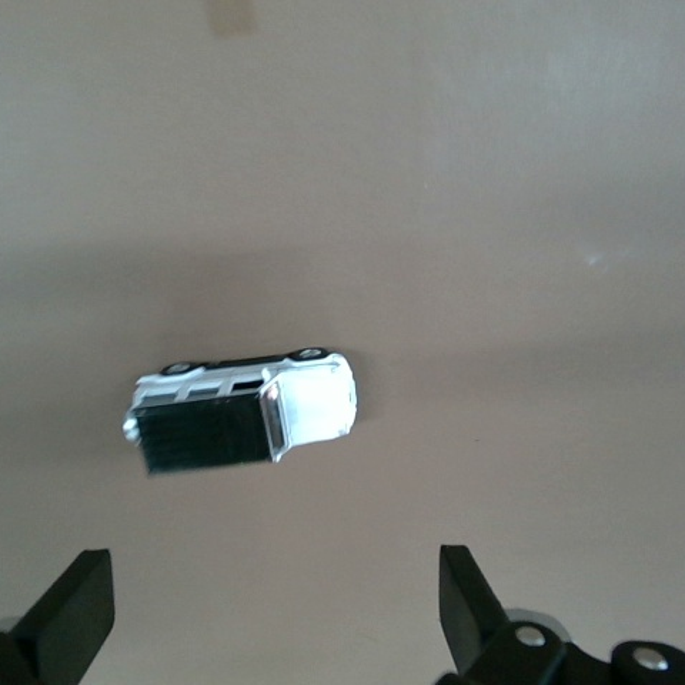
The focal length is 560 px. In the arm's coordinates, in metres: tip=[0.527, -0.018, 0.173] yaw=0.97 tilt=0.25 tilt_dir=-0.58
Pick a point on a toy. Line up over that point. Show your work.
Toy: at (243, 417)
Spot straight below the gripper: (292, 376)
Offset right in the picture ≈ -0.025 m
Offset up in the picture ≈ -0.012 m
Picture right, in the arm's axes = (cos(yaw), sin(yaw)) = (cos(0.97), sin(0.97)) = (0.565, 0.825)
Picture up, in the arm's axes = (-sin(yaw), cos(yaw)) = (-0.825, 0.565)
Move = offset right × picture right + offset up × picture up = -0.025 × (0.565, 0.825) + (-0.012) × (-0.825, 0.565) = (-0.004, -0.027) m
Target = tip + move = (0.527, -0.018) + (-0.004, -0.027) = (0.523, -0.045) m
Distance to move = √((-0.004)² + (-0.027)²) = 0.027 m
Lined up already (within 0.02 m)? 0.027 ≥ 0.02, so no
